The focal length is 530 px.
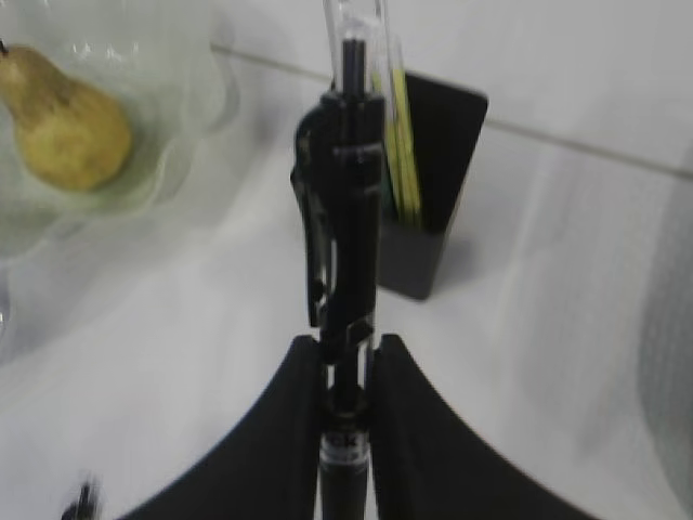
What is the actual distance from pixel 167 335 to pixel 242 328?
0.046m

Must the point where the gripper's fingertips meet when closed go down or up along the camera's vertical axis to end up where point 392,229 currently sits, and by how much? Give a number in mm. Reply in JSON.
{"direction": "up", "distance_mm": 30}

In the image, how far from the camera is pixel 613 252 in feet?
1.053

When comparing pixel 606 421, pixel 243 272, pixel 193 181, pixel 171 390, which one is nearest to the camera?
pixel 606 421

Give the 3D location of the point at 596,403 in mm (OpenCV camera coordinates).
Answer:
(134, 89, 291)

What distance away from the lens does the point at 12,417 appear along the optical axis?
313mm

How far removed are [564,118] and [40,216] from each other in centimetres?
35.5

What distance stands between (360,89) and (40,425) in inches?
12.37

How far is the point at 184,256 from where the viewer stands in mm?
344

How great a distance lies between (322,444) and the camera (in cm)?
10.8

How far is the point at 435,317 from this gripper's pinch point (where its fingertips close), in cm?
20.2

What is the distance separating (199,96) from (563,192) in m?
0.249

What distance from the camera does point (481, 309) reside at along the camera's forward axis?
31.5 centimetres

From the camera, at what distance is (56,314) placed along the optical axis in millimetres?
336

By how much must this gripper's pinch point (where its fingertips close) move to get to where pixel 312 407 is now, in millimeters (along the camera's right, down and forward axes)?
(-5, 3, -32)

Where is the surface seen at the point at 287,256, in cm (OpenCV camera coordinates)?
(-3.9, 1.1, 33.8)

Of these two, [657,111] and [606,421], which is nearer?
[606,421]

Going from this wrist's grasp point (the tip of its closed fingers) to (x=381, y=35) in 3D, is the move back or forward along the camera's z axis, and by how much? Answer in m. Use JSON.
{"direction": "forward", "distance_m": 0.118}

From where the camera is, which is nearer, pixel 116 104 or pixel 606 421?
pixel 606 421

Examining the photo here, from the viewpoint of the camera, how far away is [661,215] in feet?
1.073

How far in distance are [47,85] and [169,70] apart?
0.325 feet

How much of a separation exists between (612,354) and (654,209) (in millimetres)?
97

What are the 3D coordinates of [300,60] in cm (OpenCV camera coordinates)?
(-3.6, -13.3, 39.5)

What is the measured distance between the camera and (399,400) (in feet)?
0.290

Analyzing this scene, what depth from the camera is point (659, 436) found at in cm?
28.2

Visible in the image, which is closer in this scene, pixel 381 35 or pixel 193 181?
pixel 381 35

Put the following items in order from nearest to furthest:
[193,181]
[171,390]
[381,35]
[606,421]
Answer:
[381,35] < [606,421] < [171,390] < [193,181]
